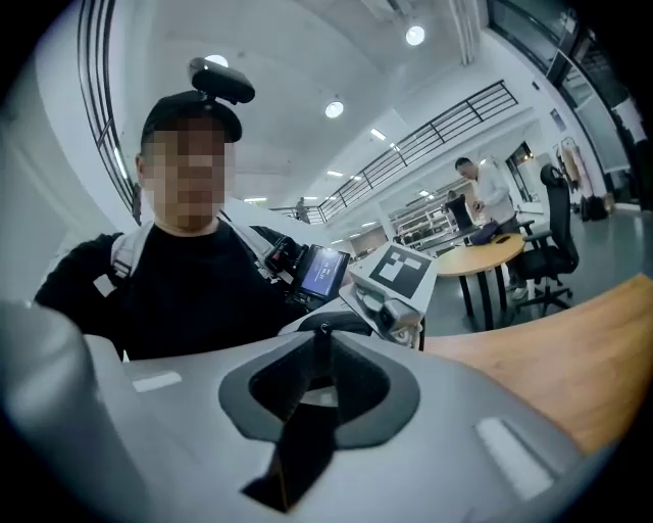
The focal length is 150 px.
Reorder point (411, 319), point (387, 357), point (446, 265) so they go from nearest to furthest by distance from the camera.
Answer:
point (387, 357), point (411, 319), point (446, 265)

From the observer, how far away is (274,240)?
35.3 centimetres

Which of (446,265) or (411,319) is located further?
(446,265)

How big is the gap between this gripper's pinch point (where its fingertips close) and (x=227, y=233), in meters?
0.274

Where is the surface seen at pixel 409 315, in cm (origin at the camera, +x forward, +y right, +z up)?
(12.3, 7.7, -5.2)

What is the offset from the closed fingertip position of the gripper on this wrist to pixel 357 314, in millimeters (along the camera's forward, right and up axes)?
(56, 45, -11)

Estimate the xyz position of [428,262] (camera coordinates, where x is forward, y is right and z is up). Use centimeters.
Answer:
(14.1, 10.7, -0.6)

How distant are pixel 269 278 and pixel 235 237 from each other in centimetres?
11.2

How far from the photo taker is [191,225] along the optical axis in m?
0.209

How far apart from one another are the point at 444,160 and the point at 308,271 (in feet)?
13.993

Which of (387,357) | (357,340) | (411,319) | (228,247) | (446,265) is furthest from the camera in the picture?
(446,265)

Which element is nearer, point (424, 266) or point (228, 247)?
point (424, 266)

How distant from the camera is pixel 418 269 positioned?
14.1 cm

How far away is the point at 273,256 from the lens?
0.299 m

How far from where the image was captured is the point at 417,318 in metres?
0.126

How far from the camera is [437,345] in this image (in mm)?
454

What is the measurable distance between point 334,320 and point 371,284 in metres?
0.058

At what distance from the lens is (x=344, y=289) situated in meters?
0.188

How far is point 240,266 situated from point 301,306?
13.4 cm

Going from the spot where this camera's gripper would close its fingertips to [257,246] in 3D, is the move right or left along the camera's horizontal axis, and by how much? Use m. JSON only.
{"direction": "left", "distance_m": 0.133}

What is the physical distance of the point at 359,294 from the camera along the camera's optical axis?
0.556 feet

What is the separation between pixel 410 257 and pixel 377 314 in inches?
2.70

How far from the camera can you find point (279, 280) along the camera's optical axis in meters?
0.306

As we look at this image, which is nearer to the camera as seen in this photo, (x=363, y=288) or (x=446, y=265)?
(x=363, y=288)

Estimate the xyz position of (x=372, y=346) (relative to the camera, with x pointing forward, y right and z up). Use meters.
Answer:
(0.074, 0.027, -0.049)

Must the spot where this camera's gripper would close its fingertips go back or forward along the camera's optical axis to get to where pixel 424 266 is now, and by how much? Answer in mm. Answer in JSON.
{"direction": "forward", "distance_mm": 33}
